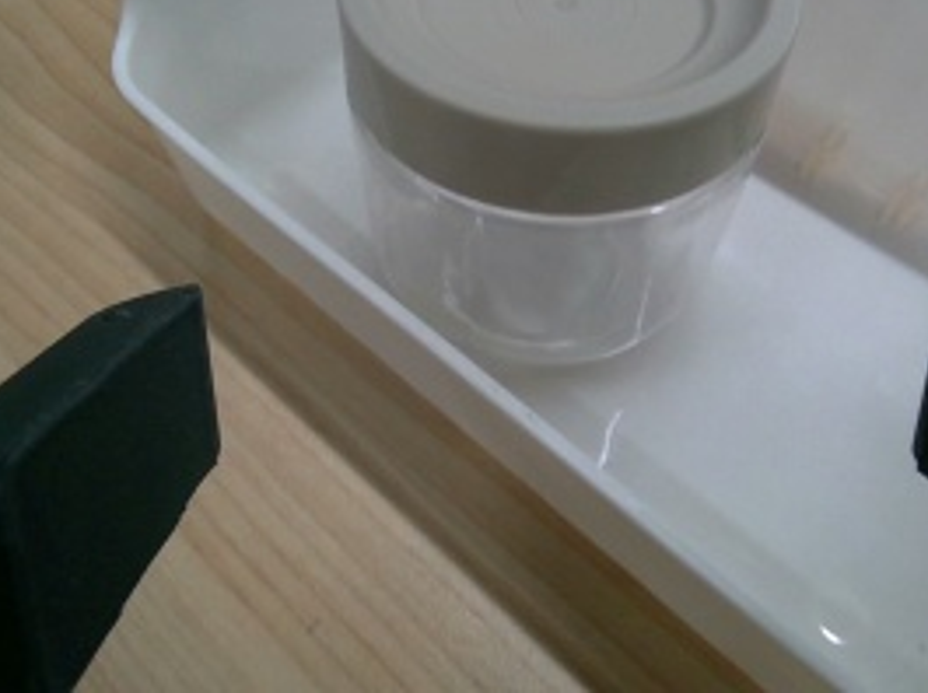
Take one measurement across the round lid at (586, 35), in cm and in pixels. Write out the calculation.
Physical size: about 7.0 cm
Opposite edges: (344, 35), (789, 35)
Size in the image = 789 - 344 = 445 px
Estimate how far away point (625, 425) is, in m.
0.177
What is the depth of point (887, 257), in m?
0.205
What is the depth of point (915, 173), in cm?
19.8
